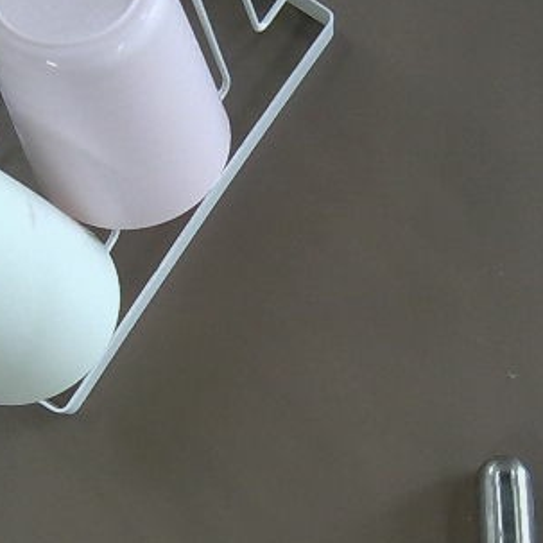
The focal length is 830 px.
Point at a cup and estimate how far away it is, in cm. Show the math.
Pixel: (101, 70)
Opposite edges: (9, 109), (192, 34)
Span in the image = sqrt((192 - 9)**2 + (109 - 34)**2) = 198 px
Real span ~ 6.2 cm
Distance = focal length * real span / span in the image = 830 * 6.2 / 198 = 26.0 cm
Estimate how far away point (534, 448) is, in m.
0.385
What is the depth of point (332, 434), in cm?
38.6
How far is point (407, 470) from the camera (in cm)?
38.4
